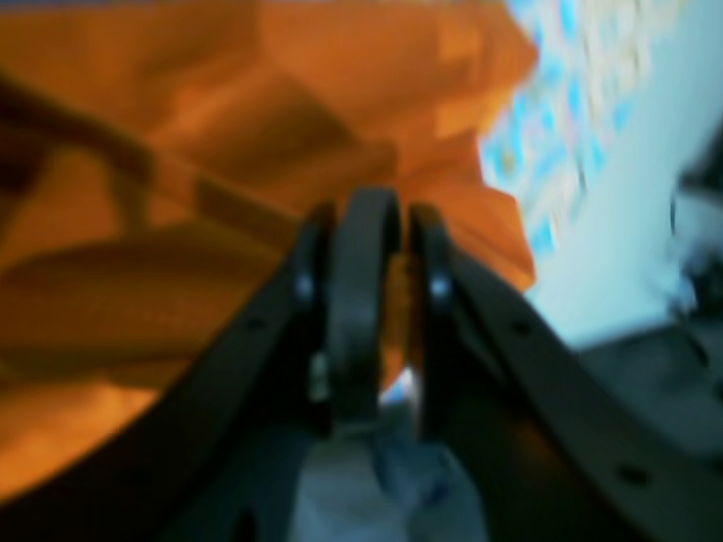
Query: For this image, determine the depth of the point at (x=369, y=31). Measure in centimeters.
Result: 15.7 centimeters
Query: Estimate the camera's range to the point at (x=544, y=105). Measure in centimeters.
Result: 23.3 centimeters
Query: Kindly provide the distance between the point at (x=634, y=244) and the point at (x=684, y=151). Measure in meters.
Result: 0.064 meters
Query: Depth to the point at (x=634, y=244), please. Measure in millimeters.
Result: 357 millimeters
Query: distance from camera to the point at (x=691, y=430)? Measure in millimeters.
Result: 1177 millimeters
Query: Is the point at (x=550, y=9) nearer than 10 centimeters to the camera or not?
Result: Nope
